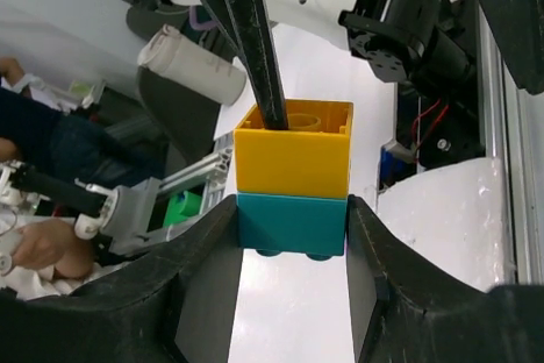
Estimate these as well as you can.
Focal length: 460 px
> The yellow-and-teal plastic brick located at (300, 161) width?
(A) 2.3 inches
(B) 0.3 inches
(C) 0.7 inches
(D) 1.2 inches
(D)
> Find the distance between the yellow-and-teal plastic brick located at (300, 161) and the camera.
(A) 4.8 inches
(B) 3.2 inches
(C) 2.1 inches
(D) 1.4 inches
(A)
